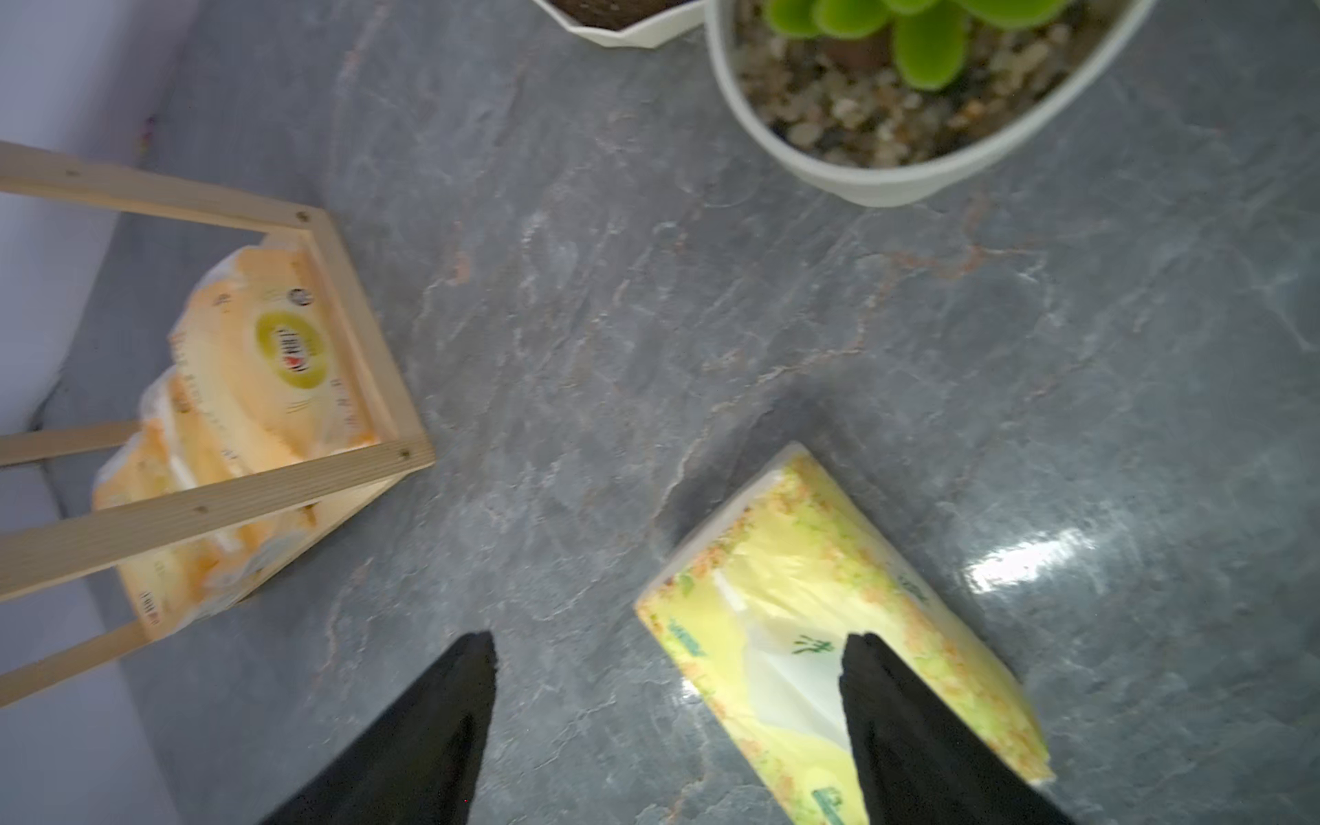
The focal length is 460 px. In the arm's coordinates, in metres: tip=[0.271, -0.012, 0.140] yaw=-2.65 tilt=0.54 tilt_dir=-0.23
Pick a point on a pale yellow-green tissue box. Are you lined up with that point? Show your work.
Pale yellow-green tissue box: at (786, 574)
Where the gripper would land: (758, 523)
Error right in the image ≈ 0.011 m
Error up in the image ≈ -0.016 m
Image right, in the arm's axes = (cos(yaw), sin(yaw)) = (cos(-2.65), sin(-2.65)) = (-0.882, -0.472)
Image up, in the arm's axes = (-sin(yaw), cos(yaw)) = (0.472, -0.882)
Move = error right · image right + error up · image up = 0.011 · (-0.882, -0.472) + (-0.016) · (0.472, -0.882) = (-0.017, 0.009) m
Goal = tip + move = (0.271, -0.012) + (-0.017, 0.009) = (0.254, -0.003) m
Distance to move = √((-0.017)² + 0.009²) = 0.019 m
Lined up (within 0.02 m)? 0.019 < 0.02, so yes
